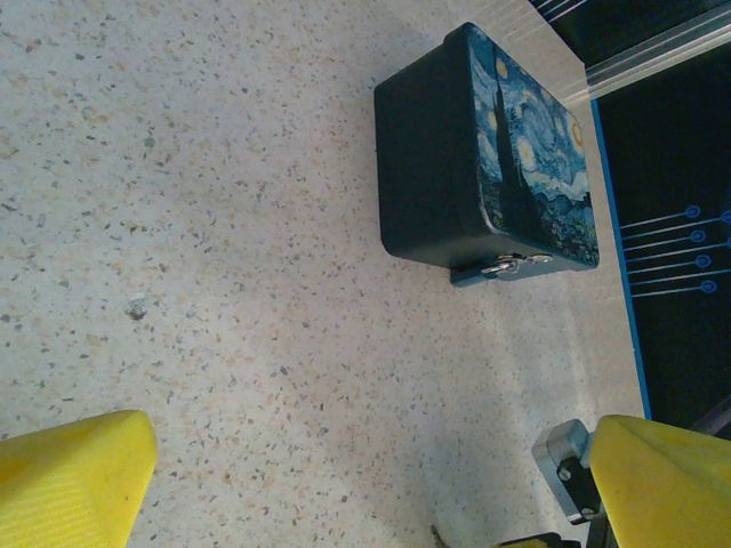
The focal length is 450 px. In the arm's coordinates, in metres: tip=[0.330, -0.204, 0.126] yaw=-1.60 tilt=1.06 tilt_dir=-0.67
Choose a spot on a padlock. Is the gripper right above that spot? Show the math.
Padlock: pixel (514, 266)
Going straight down, the gripper lands at: (157, 422)
Gap right in the picture: about 0.207 m
Gap up in the picture: about 0.101 m
Picture right, in the arm's axes = (cos(yaw), sin(yaw)) = (cos(-1.60), sin(-1.60)) = (-0.029, -1.000)
Picture up, in the arm's axes = (-sin(yaw), cos(yaw)) = (1.000, -0.029)
Move = gap right * picture right + gap up * picture up = 0.207 * (-0.029, -1.000) + 0.101 * (1.000, -0.029) = (0.095, -0.210) m
New position = tip + move = (0.330, -0.204) + (0.095, -0.210) = (0.425, -0.414) m
Distance to move = sqrt(0.095^2 + (-0.210)^2) = 0.230 m
Lined up (within 0.02 m)? 0.230 >= 0.02, so no
